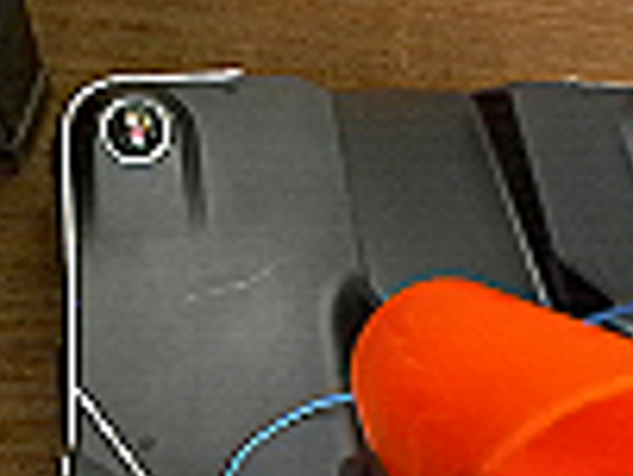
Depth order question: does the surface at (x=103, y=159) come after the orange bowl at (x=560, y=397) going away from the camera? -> Yes
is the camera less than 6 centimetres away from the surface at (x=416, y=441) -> No
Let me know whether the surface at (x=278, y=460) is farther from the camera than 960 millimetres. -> No
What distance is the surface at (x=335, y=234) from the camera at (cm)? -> 47.1
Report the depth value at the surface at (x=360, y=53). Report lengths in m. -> 0.795
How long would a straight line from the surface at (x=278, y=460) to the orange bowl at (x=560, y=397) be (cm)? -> 32.6
